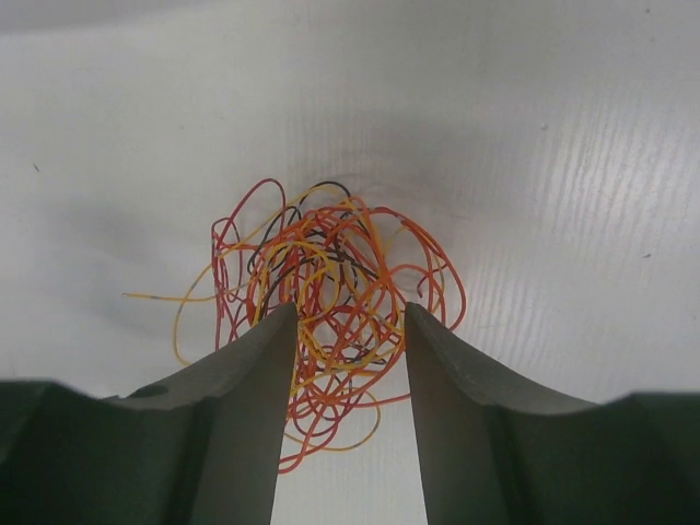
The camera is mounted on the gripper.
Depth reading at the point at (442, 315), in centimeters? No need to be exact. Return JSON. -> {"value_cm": 23}
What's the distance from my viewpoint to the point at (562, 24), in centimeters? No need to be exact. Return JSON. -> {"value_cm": 18}
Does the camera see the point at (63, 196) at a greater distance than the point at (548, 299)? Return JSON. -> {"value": true}
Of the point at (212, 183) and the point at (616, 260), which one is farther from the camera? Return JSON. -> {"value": "point at (212, 183)"}
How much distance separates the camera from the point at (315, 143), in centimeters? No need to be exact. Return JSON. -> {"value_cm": 23}
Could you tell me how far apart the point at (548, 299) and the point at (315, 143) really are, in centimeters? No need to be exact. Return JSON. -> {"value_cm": 15}
